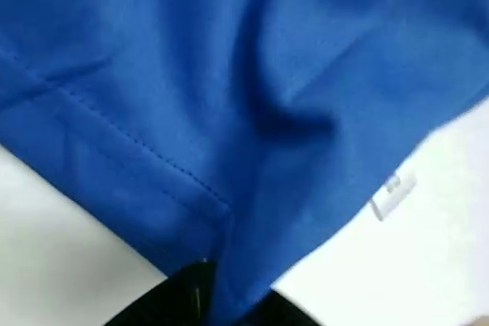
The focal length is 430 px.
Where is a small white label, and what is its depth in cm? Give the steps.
Location: (401, 183)
Opposite edges: (374, 212), (411, 172)
Apparent span = sqrt((411 - 374)^2 + (212 - 172)^2) = 54 px
Real span: about 1.6 cm
Distance = focal length * real span / apparent span = 430 * 1.6 / 54 = 12.7 cm
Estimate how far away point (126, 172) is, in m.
0.118
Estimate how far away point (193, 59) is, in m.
0.109
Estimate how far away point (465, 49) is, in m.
0.111
